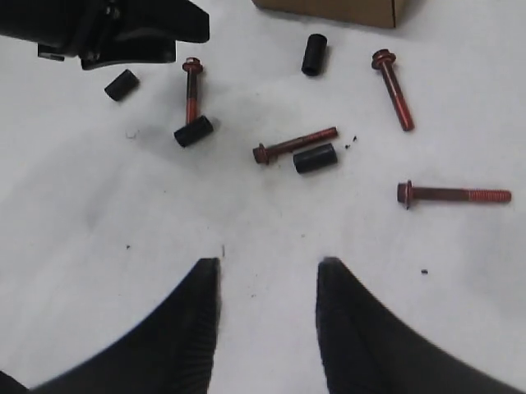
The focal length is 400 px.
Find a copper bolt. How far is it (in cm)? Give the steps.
Location: (384, 59)
Endpoints: (381, 50), (401, 125)
Size in pixels = √((401 - 381)² + (125 - 50)²) = 78 px
Physical size ≈ 6.7 cm
Distance = focal length × physical size / size in pixels = 400 × 6.7 / 78 = 34.4 cm
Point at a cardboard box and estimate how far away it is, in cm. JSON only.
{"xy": [371, 12], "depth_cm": 34.7}
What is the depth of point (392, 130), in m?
0.33
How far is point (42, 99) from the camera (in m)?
0.49
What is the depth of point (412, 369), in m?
0.07
